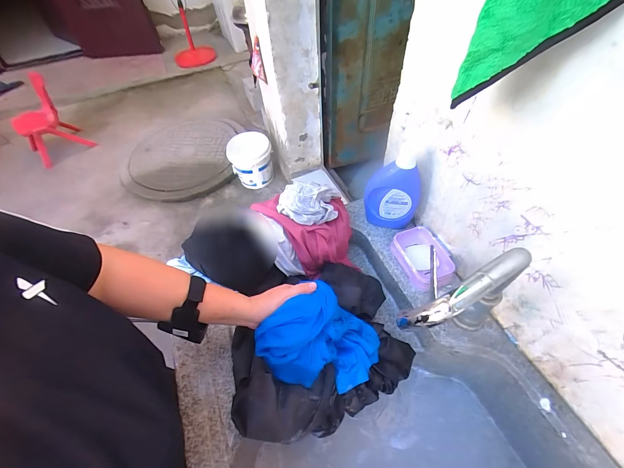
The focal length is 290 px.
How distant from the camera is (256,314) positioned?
0.446m

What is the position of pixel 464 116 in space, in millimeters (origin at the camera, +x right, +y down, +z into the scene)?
(228, -176, 433)

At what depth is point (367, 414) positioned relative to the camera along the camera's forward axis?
594 mm

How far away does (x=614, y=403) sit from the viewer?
0.371 metres

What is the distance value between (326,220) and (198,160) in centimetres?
201.6

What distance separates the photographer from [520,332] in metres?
0.476

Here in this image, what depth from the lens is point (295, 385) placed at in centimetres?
43.4

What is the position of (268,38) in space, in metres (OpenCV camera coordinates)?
(-0.204, -0.909, 1.344)

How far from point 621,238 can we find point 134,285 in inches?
22.20

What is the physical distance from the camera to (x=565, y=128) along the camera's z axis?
1.034 feet

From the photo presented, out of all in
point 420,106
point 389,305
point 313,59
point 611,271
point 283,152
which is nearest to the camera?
point 611,271

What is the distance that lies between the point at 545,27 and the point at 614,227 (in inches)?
8.45

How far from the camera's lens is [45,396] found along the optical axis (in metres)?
0.191

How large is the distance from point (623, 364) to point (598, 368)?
36mm

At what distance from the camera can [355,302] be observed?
1.646 feet

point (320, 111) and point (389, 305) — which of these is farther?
point (320, 111)

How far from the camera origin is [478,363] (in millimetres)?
505

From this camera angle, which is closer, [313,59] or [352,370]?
[352,370]

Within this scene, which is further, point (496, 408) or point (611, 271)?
point (496, 408)

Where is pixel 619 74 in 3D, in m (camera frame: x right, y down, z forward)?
(0.276, -0.143, 0.260)

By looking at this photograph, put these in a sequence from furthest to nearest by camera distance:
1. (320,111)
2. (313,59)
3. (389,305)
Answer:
(320,111), (313,59), (389,305)

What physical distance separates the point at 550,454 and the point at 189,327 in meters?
0.591

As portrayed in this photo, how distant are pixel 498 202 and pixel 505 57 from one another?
0.702 feet
